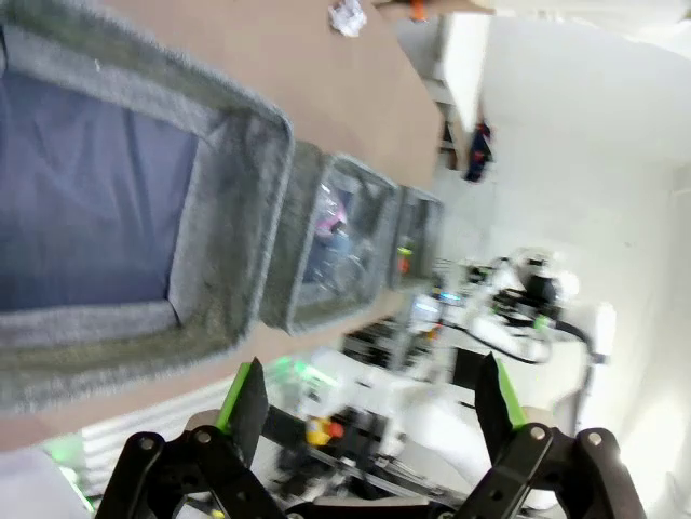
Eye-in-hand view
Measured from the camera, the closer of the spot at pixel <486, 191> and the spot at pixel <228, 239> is the spot at pixel <228, 239>.
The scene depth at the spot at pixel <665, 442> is 203.2cm.
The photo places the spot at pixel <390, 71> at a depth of 68.8cm.
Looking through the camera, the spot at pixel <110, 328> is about 29.6cm away.
